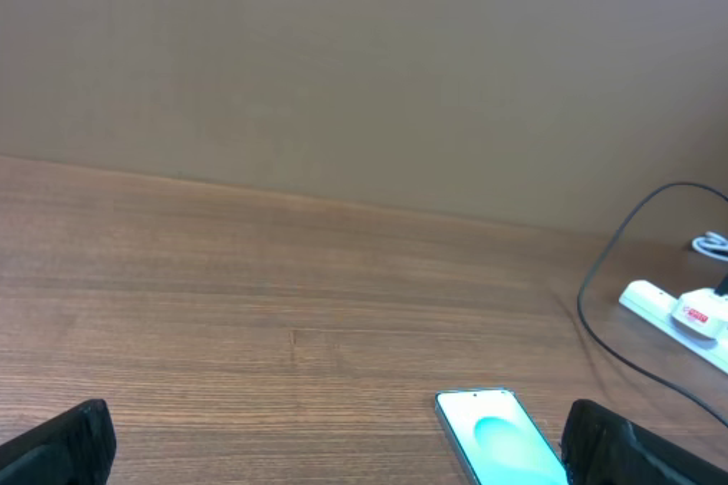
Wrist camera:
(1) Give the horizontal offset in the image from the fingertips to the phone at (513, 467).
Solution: 11.1 cm right
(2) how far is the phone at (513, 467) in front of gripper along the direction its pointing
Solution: approximately 14.1 cm
